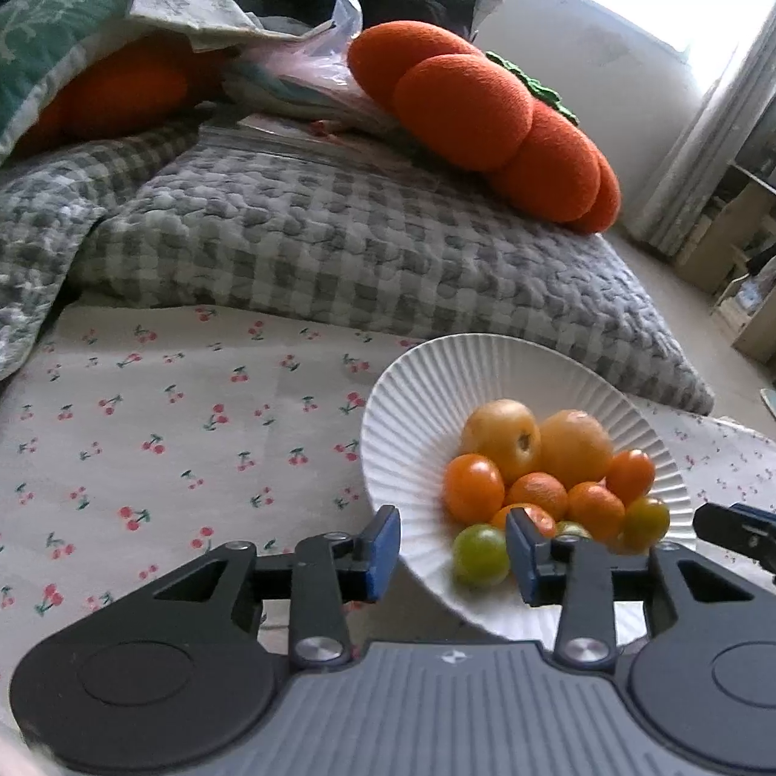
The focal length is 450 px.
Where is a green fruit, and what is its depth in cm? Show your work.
Pixel: (482, 564)
Edges: (477, 523), (483, 587)
Apparent size = √((483 − 477)² + (587 − 523)²) = 64 px
Actual size ≈ 2.8 cm
Depth = focal length × actual size ÷ apparent size = 450 × 2.8 ÷ 64 = 19.7 cm
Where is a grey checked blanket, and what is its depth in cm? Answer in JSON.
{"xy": [417, 252], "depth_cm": 32.4}
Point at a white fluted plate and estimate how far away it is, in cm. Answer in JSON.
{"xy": [421, 402], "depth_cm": 25.9}
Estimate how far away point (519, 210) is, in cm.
43.4
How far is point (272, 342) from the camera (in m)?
0.289
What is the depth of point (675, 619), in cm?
6.5
